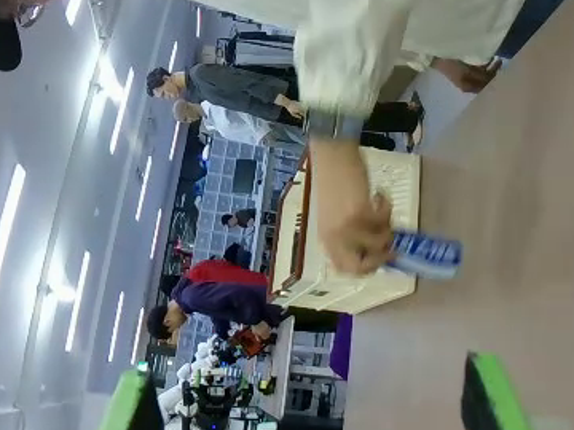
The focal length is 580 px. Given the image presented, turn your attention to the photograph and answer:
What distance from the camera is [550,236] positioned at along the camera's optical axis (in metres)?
0.600

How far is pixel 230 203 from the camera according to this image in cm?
568.1

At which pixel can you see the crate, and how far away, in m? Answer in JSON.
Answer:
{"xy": [394, 175], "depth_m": 1.057}

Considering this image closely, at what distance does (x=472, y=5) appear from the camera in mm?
688

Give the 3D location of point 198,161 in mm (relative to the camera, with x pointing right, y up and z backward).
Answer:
(-887, 535, -5762)

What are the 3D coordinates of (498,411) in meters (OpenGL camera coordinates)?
(0.045, -0.042, -0.114)

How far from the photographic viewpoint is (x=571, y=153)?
0.574 meters

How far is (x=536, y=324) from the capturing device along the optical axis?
0.603 m

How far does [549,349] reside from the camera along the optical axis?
1.850 ft

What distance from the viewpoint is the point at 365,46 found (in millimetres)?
547

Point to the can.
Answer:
(426, 254)

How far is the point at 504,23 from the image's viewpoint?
2.320ft
